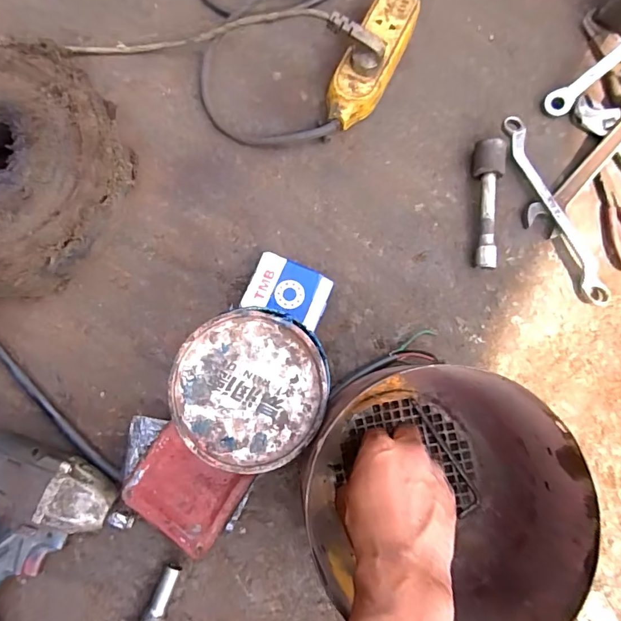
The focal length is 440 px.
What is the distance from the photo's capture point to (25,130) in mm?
387

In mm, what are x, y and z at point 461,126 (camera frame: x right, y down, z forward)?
(175, -218, 524)

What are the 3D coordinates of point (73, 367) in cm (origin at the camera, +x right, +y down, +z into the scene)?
(-24.6, 5.7, 43.8)

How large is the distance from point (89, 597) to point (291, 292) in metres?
0.340

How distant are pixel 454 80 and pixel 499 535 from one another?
1.624ft

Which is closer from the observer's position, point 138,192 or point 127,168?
point 127,168

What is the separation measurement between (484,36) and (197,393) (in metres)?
0.544

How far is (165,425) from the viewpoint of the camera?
0.432 meters

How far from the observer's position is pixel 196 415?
0.342 metres

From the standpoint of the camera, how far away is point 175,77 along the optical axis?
503 millimetres

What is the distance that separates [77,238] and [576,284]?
1.719 feet

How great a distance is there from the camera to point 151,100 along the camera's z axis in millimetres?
498

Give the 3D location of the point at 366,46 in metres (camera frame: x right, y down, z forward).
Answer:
(0.057, -0.278, 0.455)

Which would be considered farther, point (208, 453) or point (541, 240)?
point (541, 240)

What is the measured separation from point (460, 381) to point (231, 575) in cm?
28.0

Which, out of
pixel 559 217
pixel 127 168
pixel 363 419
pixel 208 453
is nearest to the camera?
pixel 208 453

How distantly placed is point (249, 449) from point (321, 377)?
0.079 metres

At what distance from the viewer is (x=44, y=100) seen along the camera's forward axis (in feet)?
1.353

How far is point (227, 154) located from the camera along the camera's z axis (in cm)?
49.0

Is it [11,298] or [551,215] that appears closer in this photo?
[11,298]

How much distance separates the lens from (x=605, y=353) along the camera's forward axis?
0.506 metres

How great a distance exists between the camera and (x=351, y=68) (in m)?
0.476

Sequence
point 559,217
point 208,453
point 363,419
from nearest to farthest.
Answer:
point 208,453 < point 363,419 < point 559,217
